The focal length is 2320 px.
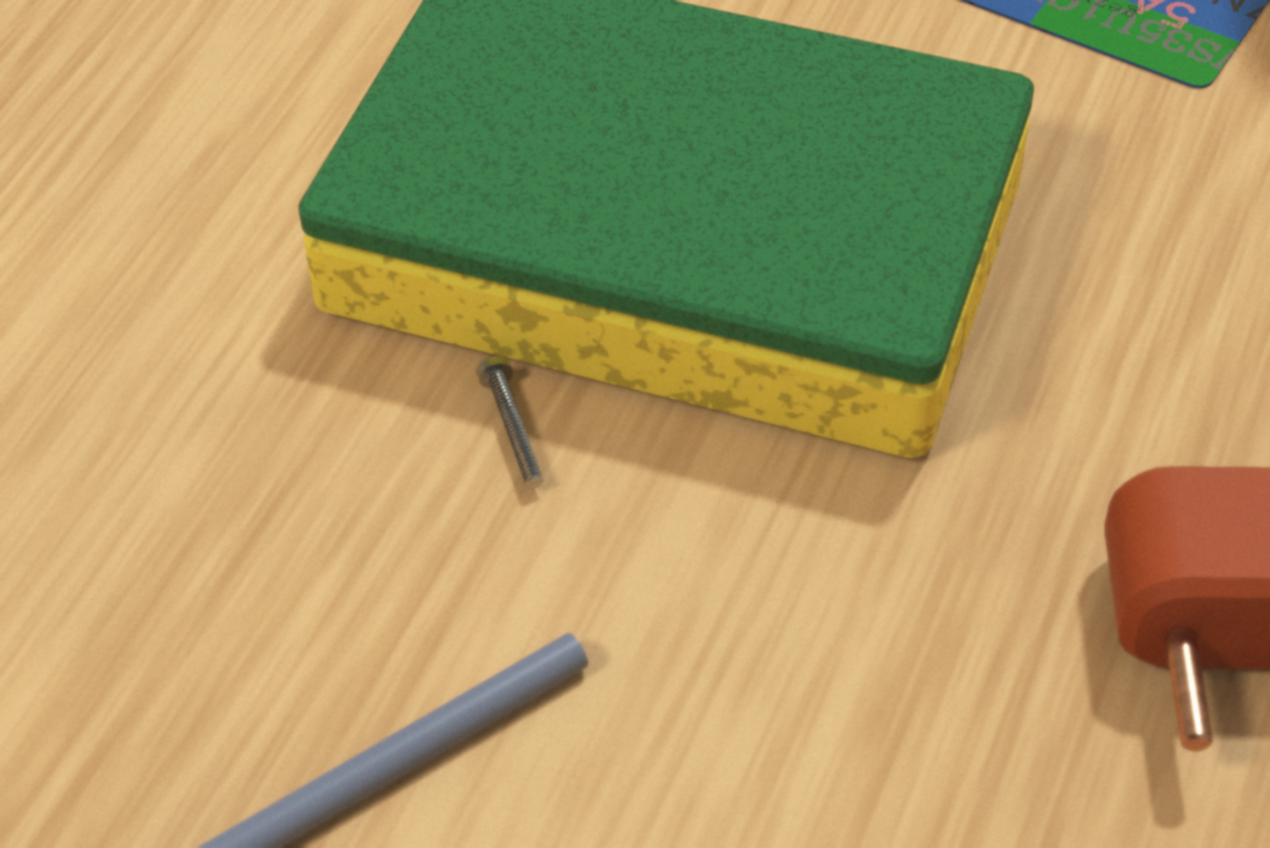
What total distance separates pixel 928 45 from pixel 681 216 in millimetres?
86

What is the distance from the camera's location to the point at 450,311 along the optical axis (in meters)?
0.371

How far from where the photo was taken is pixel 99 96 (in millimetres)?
420

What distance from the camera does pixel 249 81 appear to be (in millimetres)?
422

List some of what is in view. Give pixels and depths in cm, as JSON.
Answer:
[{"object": "bolt", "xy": [497, 380], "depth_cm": 36.9}]

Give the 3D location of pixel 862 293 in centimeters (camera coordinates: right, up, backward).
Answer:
(3.5, 2.0, -35.3)

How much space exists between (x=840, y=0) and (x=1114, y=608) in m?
0.147

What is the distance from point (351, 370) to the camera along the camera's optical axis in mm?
376

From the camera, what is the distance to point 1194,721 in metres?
0.316

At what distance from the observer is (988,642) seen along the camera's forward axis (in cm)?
34.1

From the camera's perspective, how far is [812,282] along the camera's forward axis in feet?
1.162

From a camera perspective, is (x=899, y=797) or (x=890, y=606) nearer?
(x=899, y=797)

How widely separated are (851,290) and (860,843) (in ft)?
0.279

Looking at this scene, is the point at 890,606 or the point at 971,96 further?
the point at 971,96

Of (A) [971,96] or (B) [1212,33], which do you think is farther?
(B) [1212,33]

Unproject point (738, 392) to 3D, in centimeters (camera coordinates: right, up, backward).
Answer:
(1.6, 0.5, -36.3)

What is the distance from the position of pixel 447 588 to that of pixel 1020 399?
0.097 meters

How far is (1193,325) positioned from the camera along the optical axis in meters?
0.381
